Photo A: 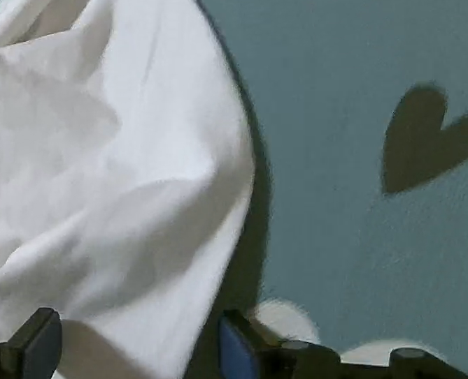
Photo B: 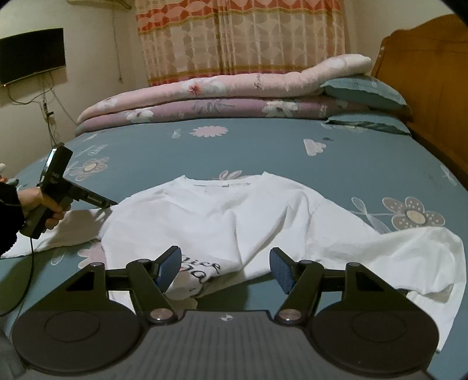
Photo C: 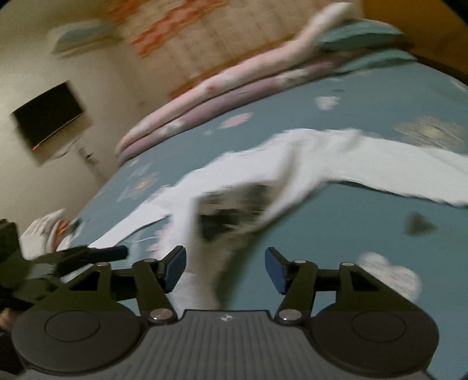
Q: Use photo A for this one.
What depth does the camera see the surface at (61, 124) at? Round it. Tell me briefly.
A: Depth: 19 centimeters.
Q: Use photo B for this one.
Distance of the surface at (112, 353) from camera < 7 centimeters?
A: Yes
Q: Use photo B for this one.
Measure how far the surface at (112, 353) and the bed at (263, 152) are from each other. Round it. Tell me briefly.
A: 60 centimeters or so.
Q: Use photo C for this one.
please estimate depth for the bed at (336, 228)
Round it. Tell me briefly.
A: Approximately 26 centimeters.
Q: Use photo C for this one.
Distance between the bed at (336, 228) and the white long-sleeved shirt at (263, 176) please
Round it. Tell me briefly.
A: About 20 centimeters, straight-line.
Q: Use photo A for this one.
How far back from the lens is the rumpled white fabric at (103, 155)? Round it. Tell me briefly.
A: It's 19 centimeters away.
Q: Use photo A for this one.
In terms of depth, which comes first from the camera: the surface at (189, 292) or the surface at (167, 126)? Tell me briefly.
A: The surface at (189, 292) is in front.
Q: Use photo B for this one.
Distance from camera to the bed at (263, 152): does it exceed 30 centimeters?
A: Yes
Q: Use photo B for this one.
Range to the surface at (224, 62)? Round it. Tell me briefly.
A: Close to 203 centimeters.
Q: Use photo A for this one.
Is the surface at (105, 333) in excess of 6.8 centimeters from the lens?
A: Yes
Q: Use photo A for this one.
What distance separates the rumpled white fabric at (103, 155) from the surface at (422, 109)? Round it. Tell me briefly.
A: Around 11 centimeters, point to point.
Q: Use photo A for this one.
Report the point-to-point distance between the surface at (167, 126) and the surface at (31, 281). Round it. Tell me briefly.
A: Close to 7 centimeters.
